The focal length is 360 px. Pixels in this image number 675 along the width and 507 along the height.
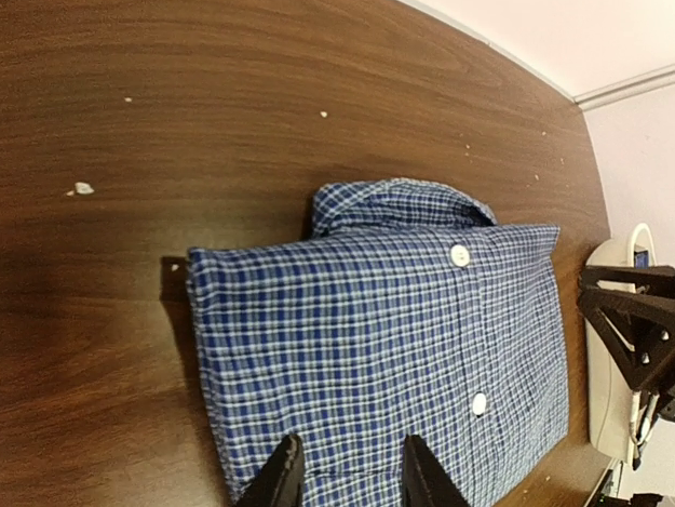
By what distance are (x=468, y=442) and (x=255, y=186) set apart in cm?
18.3

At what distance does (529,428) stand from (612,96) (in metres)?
0.668

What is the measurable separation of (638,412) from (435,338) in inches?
15.30

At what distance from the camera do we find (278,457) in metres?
0.077

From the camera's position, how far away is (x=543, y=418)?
23.4cm

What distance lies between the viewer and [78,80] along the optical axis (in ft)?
0.426

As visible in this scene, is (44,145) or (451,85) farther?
(451,85)

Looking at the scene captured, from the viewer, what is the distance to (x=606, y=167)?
56.6 centimetres

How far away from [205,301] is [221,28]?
154mm

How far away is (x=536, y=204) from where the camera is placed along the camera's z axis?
351mm

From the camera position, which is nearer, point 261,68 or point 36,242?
point 36,242

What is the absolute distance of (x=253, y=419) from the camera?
12.9 centimetres

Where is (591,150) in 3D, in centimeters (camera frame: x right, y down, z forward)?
(46.7, -19.4, 54.2)

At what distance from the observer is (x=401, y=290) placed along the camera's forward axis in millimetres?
170

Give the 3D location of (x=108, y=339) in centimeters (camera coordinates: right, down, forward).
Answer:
(-9.7, 3.6, 13.0)

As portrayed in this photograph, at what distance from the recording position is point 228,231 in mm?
167

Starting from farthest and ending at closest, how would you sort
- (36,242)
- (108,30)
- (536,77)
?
(536,77) → (108,30) → (36,242)

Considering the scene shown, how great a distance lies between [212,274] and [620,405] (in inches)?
19.82

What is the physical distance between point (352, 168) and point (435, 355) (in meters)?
0.117

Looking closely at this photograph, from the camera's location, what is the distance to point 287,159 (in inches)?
7.45

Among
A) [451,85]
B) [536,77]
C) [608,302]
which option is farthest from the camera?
[536,77]

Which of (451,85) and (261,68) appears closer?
(261,68)

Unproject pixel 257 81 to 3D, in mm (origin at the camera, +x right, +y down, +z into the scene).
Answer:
(-45, -95, 184)
